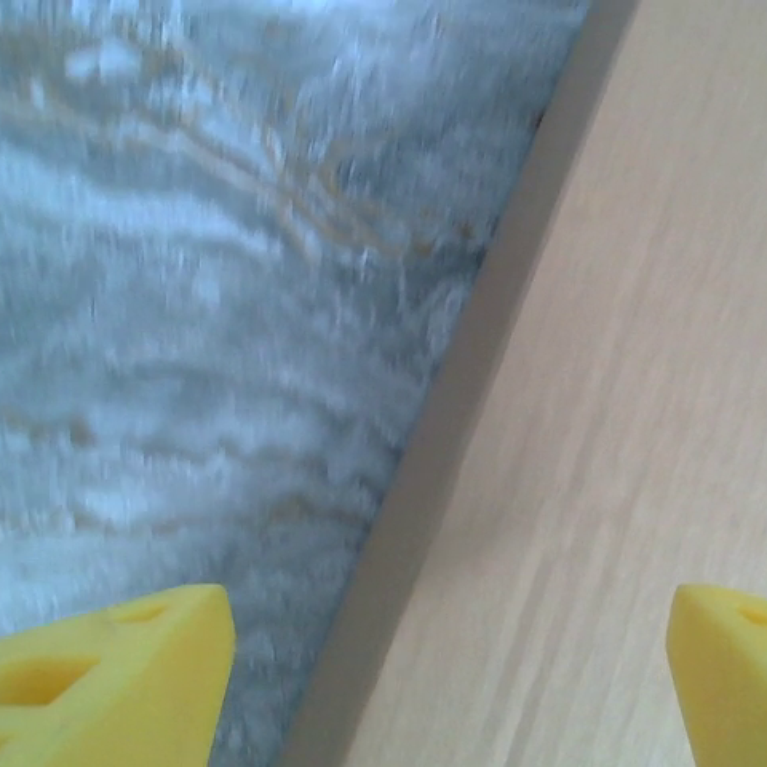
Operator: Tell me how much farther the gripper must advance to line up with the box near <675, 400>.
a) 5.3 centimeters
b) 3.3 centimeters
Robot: a
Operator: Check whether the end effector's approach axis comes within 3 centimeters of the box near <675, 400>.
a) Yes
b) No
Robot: b
